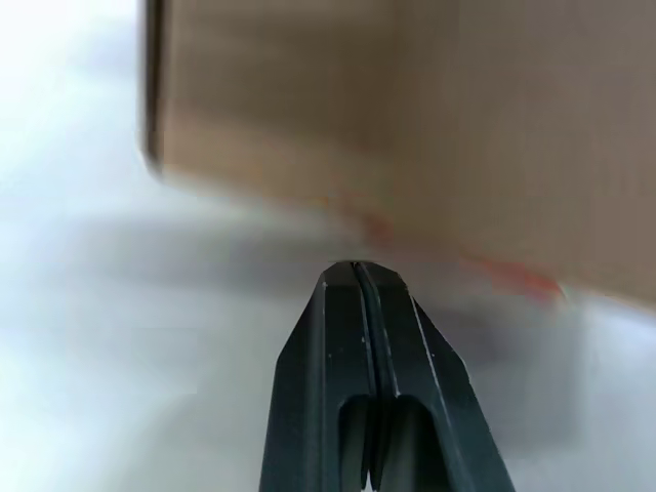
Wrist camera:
1. Which is closer to the camera if you compare the spot at pixel (578, 358) and the spot at pixel (283, 352)?
The spot at pixel (283, 352)
2. How far away from the viewer does the spot at pixel (476, 421) sit?
Approx. 57 millimeters
3. Determine whether the spot at pixel (160, 426) is positioned farther from the camera than the spot at pixel (293, 367).
Yep
